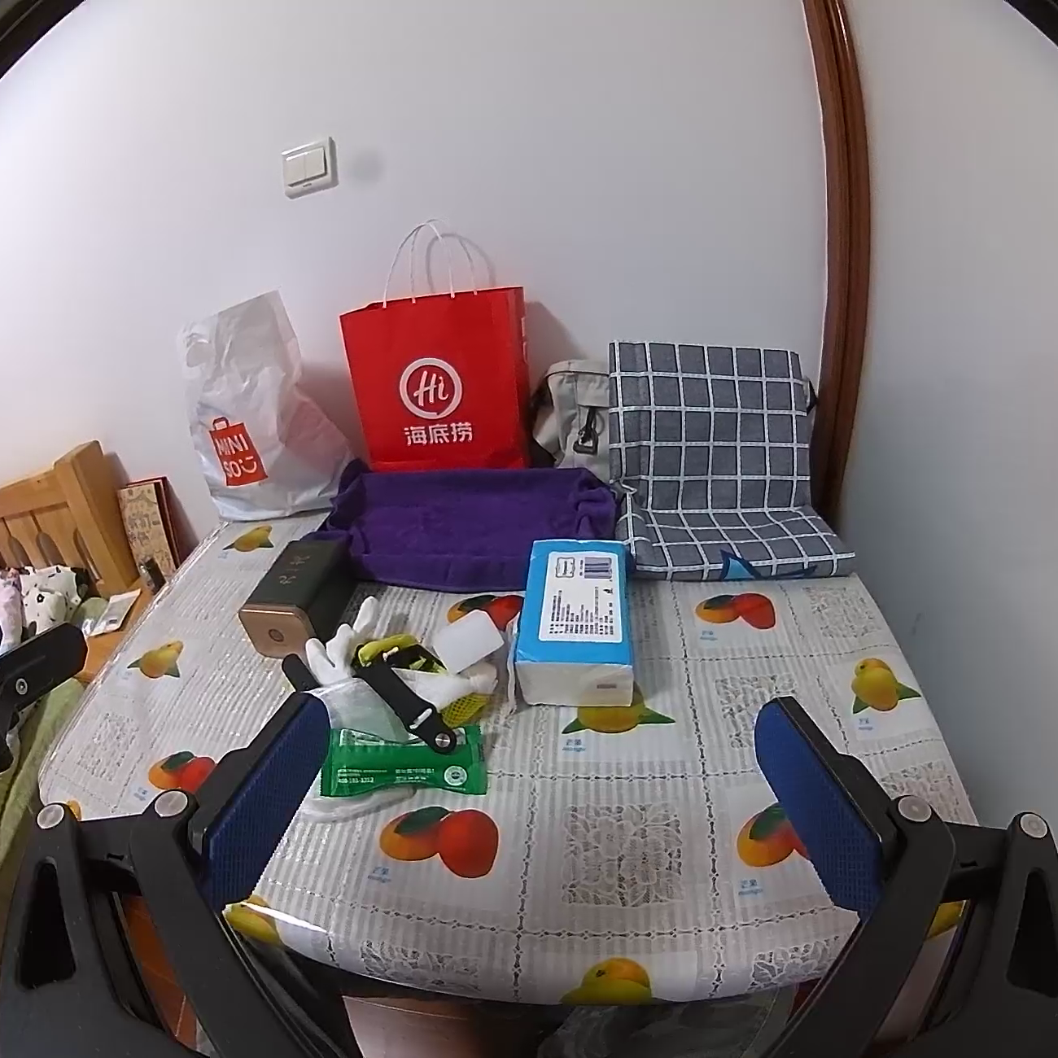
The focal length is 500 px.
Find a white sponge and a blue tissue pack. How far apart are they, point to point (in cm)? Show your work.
White sponge: at (469, 642), depth ~ 38.3 cm
Blue tissue pack: at (574, 618), depth ~ 40.1 cm
Difference across the image ~ 8.5 cm
Depth difference = 40.1 - 38.3 = 1.8 cm
Straight-line distance = sqrt(difference across the image**2 + depth difference**2) = sqrt(8.5**2 + 1.8**2) = 8.7 cm
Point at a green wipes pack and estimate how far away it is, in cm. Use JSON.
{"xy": [407, 766], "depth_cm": 33.6}
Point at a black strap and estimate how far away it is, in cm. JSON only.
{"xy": [407, 704], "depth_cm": 35.6}
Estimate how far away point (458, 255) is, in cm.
63.1
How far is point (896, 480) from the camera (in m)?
0.574
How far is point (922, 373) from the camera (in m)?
0.477
